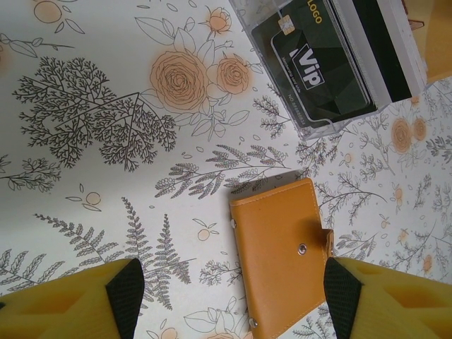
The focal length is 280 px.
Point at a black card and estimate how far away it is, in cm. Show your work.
Position in the image: (313, 67)
Endpoints: (275, 81), (348, 48)
Size in the image = sqrt((348 - 275)^2 + (81 - 48)^2) = 80 px
Physical size ≈ 5.7 cm
Depth = focal length * physical size / size in the image = 280 * 5.7 / 80 = 19.9 cm
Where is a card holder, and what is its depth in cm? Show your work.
Position in the image: (284, 247)
Endpoints: (276, 188), (298, 320)
Size in the image = sqrt((298 - 276)^2 + (320 - 188)^2) = 134 px
Physical size ≈ 10.4 cm
Depth = focal length * physical size / size in the image = 280 * 10.4 / 134 = 21.7 cm
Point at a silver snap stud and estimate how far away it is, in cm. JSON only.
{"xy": [301, 248], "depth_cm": 21.3}
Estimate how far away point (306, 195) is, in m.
0.217
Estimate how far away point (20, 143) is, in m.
0.138
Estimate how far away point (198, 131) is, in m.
0.187
